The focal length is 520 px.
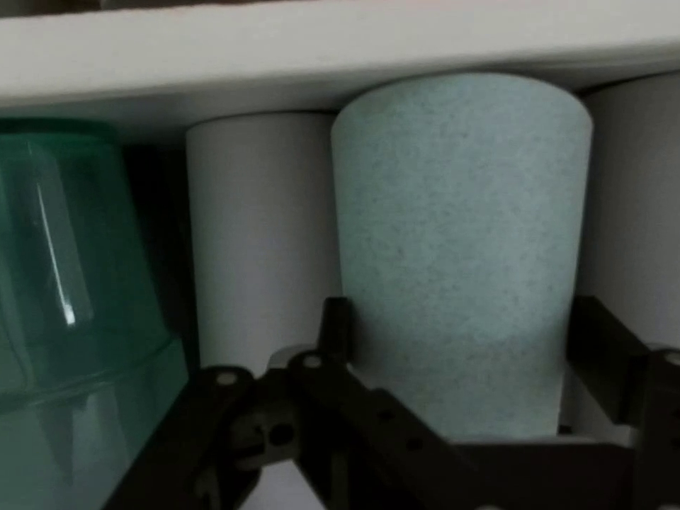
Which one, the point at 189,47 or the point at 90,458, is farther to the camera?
the point at 90,458

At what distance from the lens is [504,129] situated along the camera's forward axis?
0.416ft

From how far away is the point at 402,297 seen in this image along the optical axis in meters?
0.14

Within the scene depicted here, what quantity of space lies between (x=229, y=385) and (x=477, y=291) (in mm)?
65

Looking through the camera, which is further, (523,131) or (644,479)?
(523,131)

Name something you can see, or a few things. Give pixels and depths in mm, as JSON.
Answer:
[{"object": "higher white shelf board", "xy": [361, 49], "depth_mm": 131}, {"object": "green tumbler", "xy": [27, 268], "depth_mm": 162}, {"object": "pale teal speckled cup", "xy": [460, 233], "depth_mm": 130}]

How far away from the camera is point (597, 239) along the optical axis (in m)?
0.20

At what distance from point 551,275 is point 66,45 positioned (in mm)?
135

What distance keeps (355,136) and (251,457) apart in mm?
86

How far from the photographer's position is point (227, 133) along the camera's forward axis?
0.617 feet

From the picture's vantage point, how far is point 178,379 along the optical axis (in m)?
0.20

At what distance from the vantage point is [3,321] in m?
0.16

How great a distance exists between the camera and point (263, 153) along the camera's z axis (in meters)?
0.19

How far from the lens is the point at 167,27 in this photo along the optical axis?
0.13 metres

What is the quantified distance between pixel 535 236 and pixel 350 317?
58 mm

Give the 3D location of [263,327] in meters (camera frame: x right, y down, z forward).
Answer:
(-0.028, 0.027, 0.192)

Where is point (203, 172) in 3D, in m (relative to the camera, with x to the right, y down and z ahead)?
(-0.050, -0.031, 0.196)

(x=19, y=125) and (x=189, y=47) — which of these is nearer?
(x=189, y=47)
